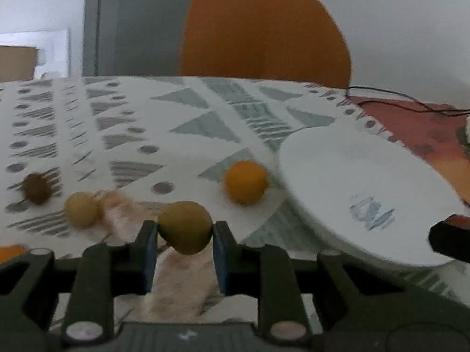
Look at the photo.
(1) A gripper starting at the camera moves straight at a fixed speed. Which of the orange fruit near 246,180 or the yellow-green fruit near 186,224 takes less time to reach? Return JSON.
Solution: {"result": "the yellow-green fruit"}
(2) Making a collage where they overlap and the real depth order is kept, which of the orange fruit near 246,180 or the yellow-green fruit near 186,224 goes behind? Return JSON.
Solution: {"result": "the orange fruit"}
